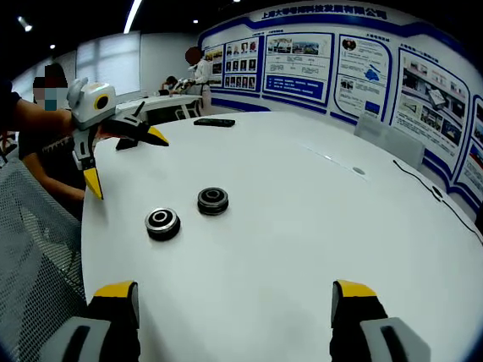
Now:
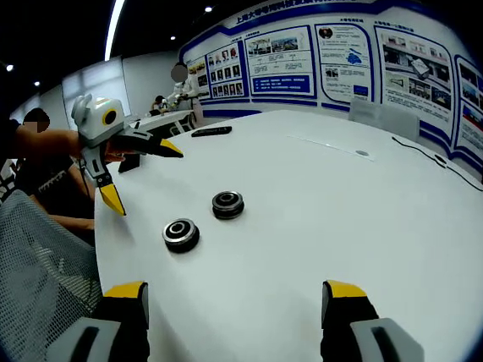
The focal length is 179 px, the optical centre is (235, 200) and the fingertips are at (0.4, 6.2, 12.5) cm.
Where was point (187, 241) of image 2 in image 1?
[168, 231]
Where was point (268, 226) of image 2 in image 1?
[249, 228]
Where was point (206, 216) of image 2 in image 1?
[190, 209]
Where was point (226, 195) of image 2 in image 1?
[212, 192]
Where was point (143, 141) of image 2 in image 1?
[132, 127]
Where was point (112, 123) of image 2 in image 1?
[104, 108]
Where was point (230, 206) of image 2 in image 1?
[215, 203]
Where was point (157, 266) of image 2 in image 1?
[137, 253]
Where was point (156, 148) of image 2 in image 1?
[144, 135]
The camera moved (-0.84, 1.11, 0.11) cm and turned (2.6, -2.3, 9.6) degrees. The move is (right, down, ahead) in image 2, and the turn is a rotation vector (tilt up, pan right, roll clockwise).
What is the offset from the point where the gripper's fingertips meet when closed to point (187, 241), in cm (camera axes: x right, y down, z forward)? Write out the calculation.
Match in image 1: (168, 231)
Lens distortion: small
With the camera's turn undone = (168, 231) rotated by (-2.6, 2.3, -9.6) degrees = (182, 249)
Shift in y = 249 - 241 = 8 px, too small to triangulate
Depth by eye ≈ 18.8 cm
Right of the camera ≈ -5.2 cm
Down from the camera ≈ 4.5 cm
Offset = (right, down, depth) - fingertips = (-5.2, 4.5, 18.8) - (0.4, 6.2, 12.5) = (-5.6, -1.7, 6.3) cm
Between the fingers? no
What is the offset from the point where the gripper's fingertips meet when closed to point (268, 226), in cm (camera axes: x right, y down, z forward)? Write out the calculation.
Match in image 1: (249, 228)
Lens distortion: small
With the camera's turn undone = (249, 228) rotated by (-2.6, 2.3, -9.6) degrees = (262, 233)
Shift in y = 233 - 226 = 7 px, too small to triangulate
Depth by eye ≈ 21.6 cm
Right of the camera = (x - centre x) * depth / focal length = (268 - 235) * 21.6 / 179 = 4.0 cm
Down from the camera = (y - centre y) * depth / focal length = (226 - 200) * 21.6 / 179 = 3.1 cm
Offset = (right, down, depth) - fingertips = (4.0, 3.1, 21.6) - (0.4, 6.2, 12.5) = (3.6, -3.1, 9.1) cm
Between the fingers? no
